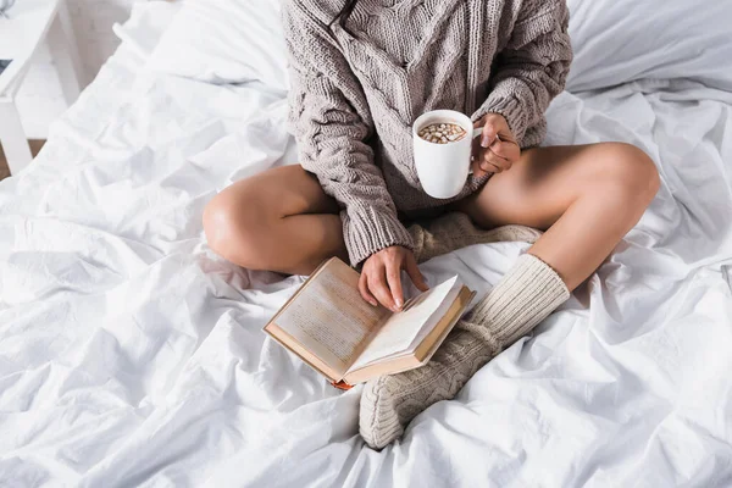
**Question:** How wide does the hand have to open to take the book page near (331, 316) (metres)? Format: JSON
**Answer:** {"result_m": 0.12}

**Question:** i need the depth for the sweater cuff near (371, 232)
I need it in metres. Format: JSON
**Answer:** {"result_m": 1.46}

**Question:** Please, the length of the white ceramic mug near (443, 156) (metres)? Format: JSON
**Answer:** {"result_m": 0.10}

**Question:** Distance of the book page near (331, 316) from the lens (metres)? Format: JSON
**Answer:** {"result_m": 1.38}

**Question:** At what distance from the camera does the knitted sock near (461, 349) appear (metres)? Format: JSON
**Answer:** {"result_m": 1.38}

